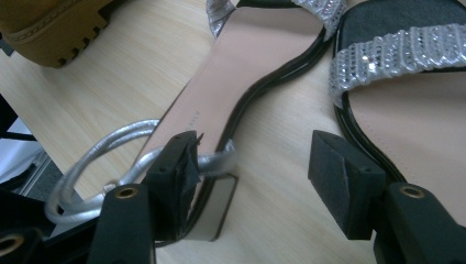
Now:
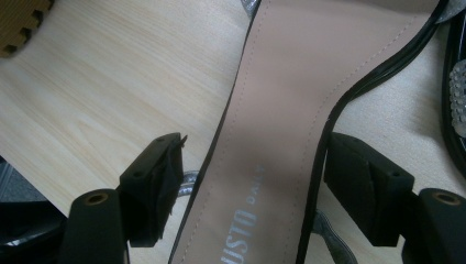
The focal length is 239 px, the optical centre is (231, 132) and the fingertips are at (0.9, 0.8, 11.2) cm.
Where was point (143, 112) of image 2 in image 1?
[140, 102]
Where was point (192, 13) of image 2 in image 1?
[184, 40]
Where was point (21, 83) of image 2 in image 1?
[62, 84]
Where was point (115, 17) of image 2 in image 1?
[135, 42]
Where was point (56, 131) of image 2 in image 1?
[77, 116]
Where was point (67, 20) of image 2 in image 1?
[104, 45]
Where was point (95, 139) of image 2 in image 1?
[102, 120]
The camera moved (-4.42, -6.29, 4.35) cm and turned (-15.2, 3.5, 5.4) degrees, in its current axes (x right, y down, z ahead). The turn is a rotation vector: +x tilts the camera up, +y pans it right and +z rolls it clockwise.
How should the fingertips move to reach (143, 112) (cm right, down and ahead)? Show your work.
In image 1: (140, 102)
Lens distortion: small
With the camera's turn undone = (140, 102) rotated by (15.2, -3.5, -5.4) degrees = (110, 43)
Disparity in y = 43 - 112 = -69 px
Pixels from centre = 43 - 132 = -89 px
Depth = (focal length * move down - pixels from centre * move ahead) / disparity = (239 * (-6.29) - (-89) * 4.35) / (-69) = (-1503.31 - (-387.15)) / (-69) = -1116.16 / (-69) = 16.2 cm
Right of the camera = (x - centre x) * depth / focal length = (143 - 231) * 16.2 / 239 = -6.0 cm
Down from the camera = (y - centre y) * depth / focal length = (112 - 132) * 16.2 / 239 = -1.4 cm
From the fingertips = (right, down, depth) - fingertips = (-6.0, -1.4, 16.2) - (0.9, 0.8, 11.2) = (-6.9, -2.2, 5.0) cm
Is that point where the fingertips would close? no
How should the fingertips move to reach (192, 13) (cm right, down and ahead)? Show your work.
In image 1: (184, 40)
Lens distortion: small
With the camera's turn undone = (184, 40) rotated by (15.2, -3.5, -5.4) degrees = (147, -39)
Disparity in y = -39 - 13 = -52 px
Pixels from centre = -39 - 132 = -171 px
Depth = (focal length * move down - pixels from centre * move ahead) / disparity = (239 * (-6.29) - (-171) * 4.35) / (-52) = (-1503.31 - (-743.85)) / (-52) = -759.46 / (-52) = 14.6 cm
Right of the camera = (x - centre x) * depth / focal length = (192 - 231) * 14.6 / 239 = -2.4 cm
Down from the camera = (y - centre y) * depth / focal length = (13 - 132) * 14.6 / 239 = -7.3 cm
From the fingertips = (right, down, depth) - fingertips = (-2.4, -7.3, 14.6) - (0.9, 0.8, 11.2) = (-3.3, -8.1, 3.4) cm
Is that point where the fingertips would close? no
